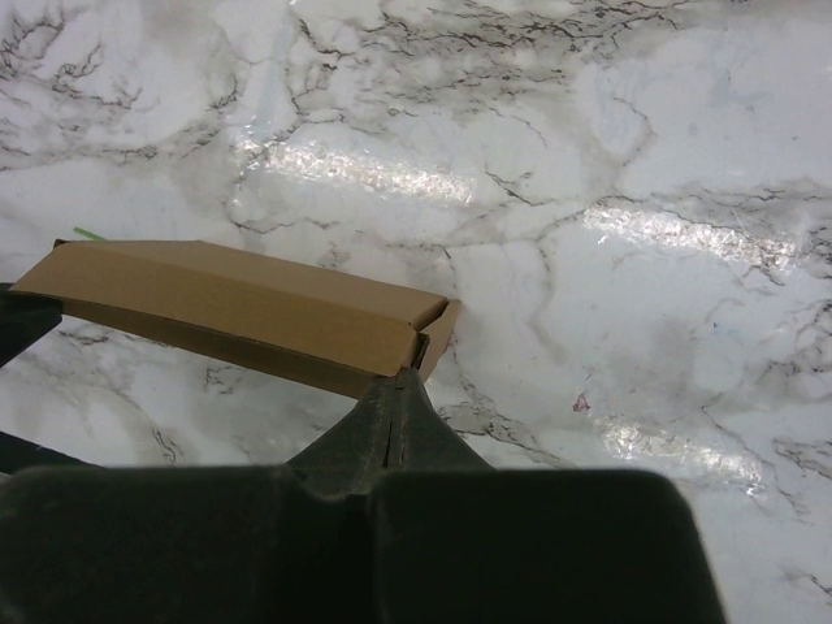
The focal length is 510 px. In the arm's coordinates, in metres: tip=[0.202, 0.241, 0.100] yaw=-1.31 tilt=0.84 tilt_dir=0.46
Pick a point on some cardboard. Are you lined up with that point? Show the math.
Cardboard: at (330, 330)
Going straight down, the gripper lands at: (444, 348)
Error right in the image ≈ -0.021 m
Error up in the image ≈ 0.015 m
Image right, in the arm's axes = (cos(yaw), sin(yaw)) = (cos(-1.31), sin(-1.31)) = (0.258, -0.966)
Image up, in the arm's axes = (-sin(yaw), cos(yaw)) = (0.966, 0.258)
Move = error right × image right + error up × image up = -0.021 × (0.258, -0.966) + 0.015 × (0.966, 0.258) = (0.009, 0.024) m
Target = tip + move = (0.202, 0.241) + (0.009, 0.024) = (0.211, 0.265) m
Distance to move = √(0.009² + 0.024²) = 0.026 m
Lined up (within 0.02 m)? 0.026 ≥ 0.02, so no
